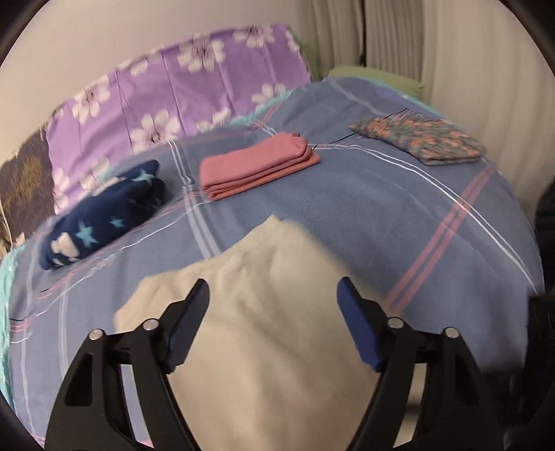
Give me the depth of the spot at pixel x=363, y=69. About 79.3 cm.
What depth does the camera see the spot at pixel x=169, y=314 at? About 7.8 cm.
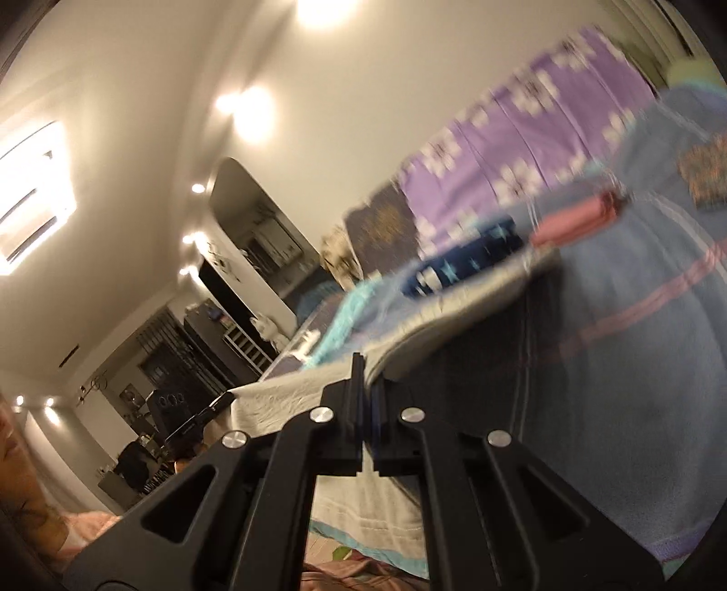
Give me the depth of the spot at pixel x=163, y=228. About 302.6 cm.
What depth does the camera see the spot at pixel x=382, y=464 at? About 7.1 cm.
